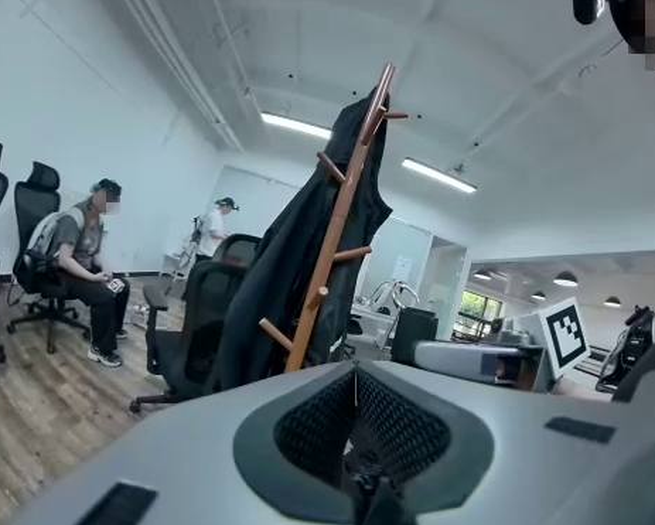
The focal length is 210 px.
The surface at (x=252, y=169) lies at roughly 405 centimeters from the camera.
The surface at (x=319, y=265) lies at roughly 46 centimeters from the camera.
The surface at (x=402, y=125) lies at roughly 310 centimeters from the camera.
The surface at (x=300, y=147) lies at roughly 400 centimeters from the camera.
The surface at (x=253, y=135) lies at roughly 401 centimeters from the camera.
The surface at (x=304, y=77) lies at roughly 279 centimeters from the camera.
